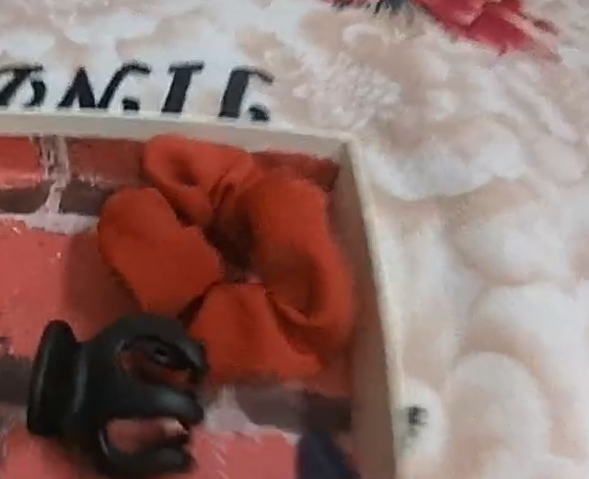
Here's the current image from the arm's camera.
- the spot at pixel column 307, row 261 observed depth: 165 mm
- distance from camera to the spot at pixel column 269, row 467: 166 mm
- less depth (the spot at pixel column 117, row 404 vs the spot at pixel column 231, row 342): the spot at pixel column 117, row 404
